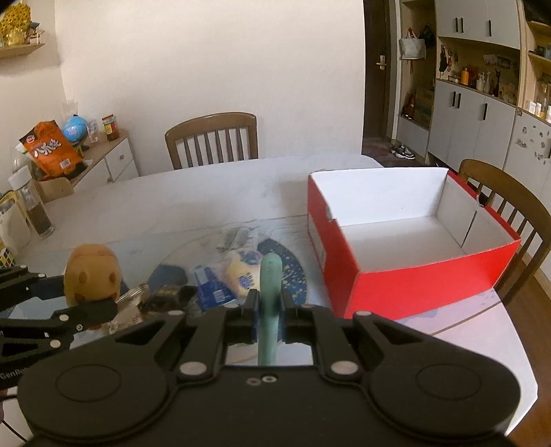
How far is the point at (450, 319) from me, looking through this camera, in cm? Answer in JSON.
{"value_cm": 28.0}

Looking at this photo, what's the depth of the point at (265, 290), in cm? Answer in JSON.
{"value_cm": 13.1}

Which one is closer to the lens, the point at (386, 283) or the point at (79, 236), in this image? Answer in JSON.
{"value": "point at (386, 283)"}

Depth ordering question: the point at (310, 58) in front of the point at (223, 165) relative to the camera? Answer in JSON.
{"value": false}

